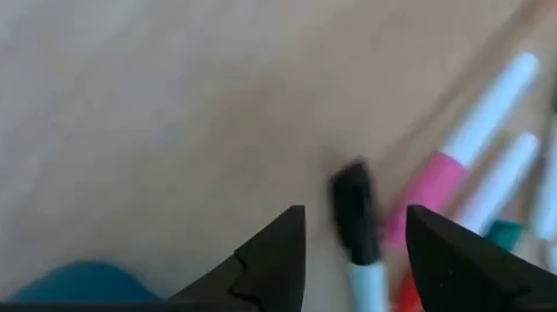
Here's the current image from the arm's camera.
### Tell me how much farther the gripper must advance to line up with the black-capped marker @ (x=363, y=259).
About 18 millimetres, forward only.

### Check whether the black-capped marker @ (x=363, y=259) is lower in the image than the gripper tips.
Yes.

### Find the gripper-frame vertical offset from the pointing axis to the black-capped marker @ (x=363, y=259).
Move the gripper 27 millimetres down.

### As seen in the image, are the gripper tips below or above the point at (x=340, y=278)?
The gripper tips appear above the point at (x=340, y=278) in the image.

